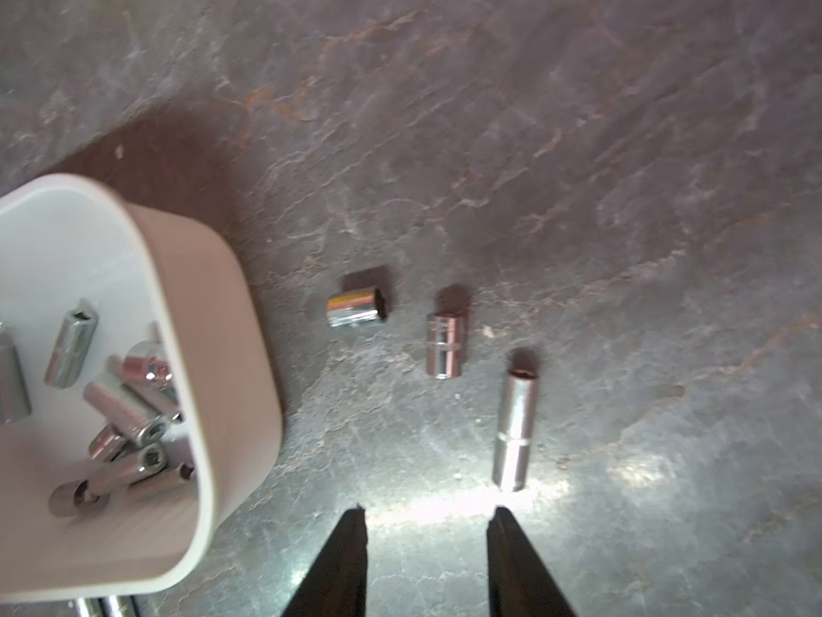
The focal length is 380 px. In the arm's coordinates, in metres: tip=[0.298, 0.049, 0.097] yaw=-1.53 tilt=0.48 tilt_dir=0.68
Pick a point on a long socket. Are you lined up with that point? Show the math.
Long socket: pixel (519, 390)
Where the gripper would land: (478, 416)
Error right in the picture ≈ 0.019 m
Error up in the picture ≈ 0.017 m
Picture right, in the arm's axes = (cos(yaw), sin(yaw)) = (cos(-1.53), sin(-1.53)) = (0.041, -0.999)
Picture up, in the arm's axes = (-sin(yaw), cos(yaw)) = (0.999, 0.041)
Move = error right · picture right + error up · picture up = 0.019 · (0.041, -0.999) + 0.017 · (0.999, 0.041) = (0.018, -0.018) m
Target = tip + move = (0.298, 0.049) + (0.018, -0.018) = (0.316, 0.031) m
Length of the move = √(0.018² + (-0.018)²) = 0.025 m
Lined up (within 0.02 m)? 0.025 ≥ 0.02, so no
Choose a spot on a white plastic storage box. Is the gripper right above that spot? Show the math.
White plastic storage box: pixel (58, 244)
Where the gripper would land: (478, 416)
Error right in the picture ≈ -0.214 m
Error up in the picture ≈ 0.077 m
Picture right, in the arm's axes = (cos(yaw), sin(yaw)) = (cos(-1.53), sin(-1.53)) = (0.041, -0.999)
Picture up, in the arm's axes = (-sin(yaw), cos(yaw)) = (0.999, 0.041)
Move = error right · picture right + error up · picture up = -0.214 · (0.041, -0.999) + 0.077 · (0.999, 0.041) = (0.068, 0.217) m
Target = tip + move = (0.298, 0.049) + (0.068, 0.217) = (0.366, 0.266) m
Length of the move = √(0.068² + 0.217²) = 0.227 m
Lined up (within 0.02 m)? 0.227 ≥ 0.02, so no
